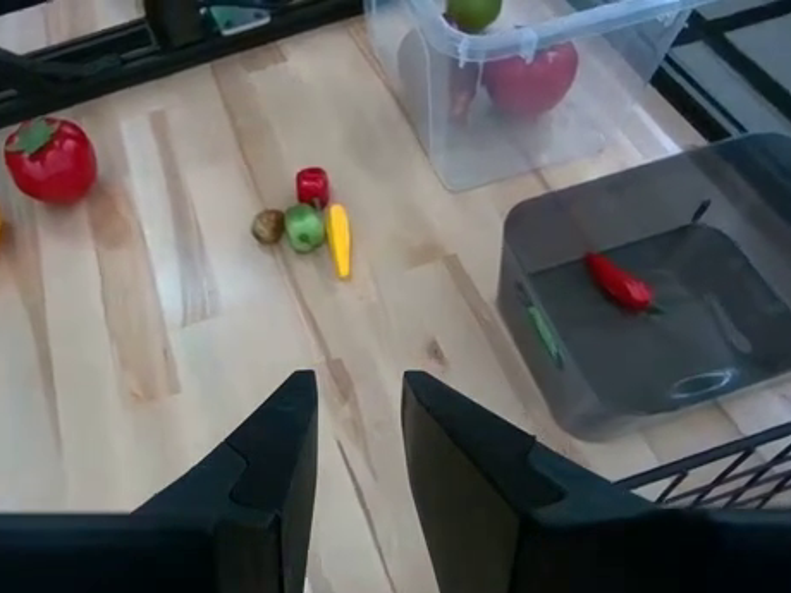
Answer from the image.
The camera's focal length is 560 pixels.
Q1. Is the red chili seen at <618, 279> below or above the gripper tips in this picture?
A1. Above

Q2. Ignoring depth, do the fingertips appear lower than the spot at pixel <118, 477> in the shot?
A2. No

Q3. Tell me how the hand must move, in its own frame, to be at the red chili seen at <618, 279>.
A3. Right by 18.9 cm, down by 5.9 cm, forward by 25.9 cm

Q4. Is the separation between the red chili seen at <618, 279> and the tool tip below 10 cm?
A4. No

